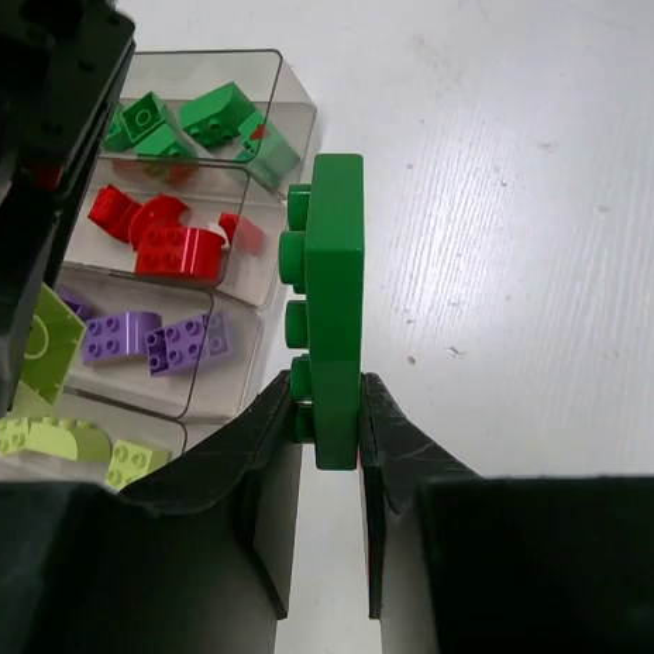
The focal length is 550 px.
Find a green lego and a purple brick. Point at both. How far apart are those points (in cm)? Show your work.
Green lego: at (212, 117), depth ≈ 39.0 cm
Purple brick: at (114, 337), depth ≈ 39.1 cm
Difference in the image plane ≈ 17.1 cm
Depth difference = 39.1 − 39.0 = 0.1 cm
Straight-line distance = √(difference in the image plane² + depth difference²) = √(17.1² + 0.1²) = 17.1 cm
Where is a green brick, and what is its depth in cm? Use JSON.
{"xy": [145, 114], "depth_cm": 42.3}
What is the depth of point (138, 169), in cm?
39.2
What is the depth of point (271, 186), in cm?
36.2
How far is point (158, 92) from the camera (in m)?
0.440
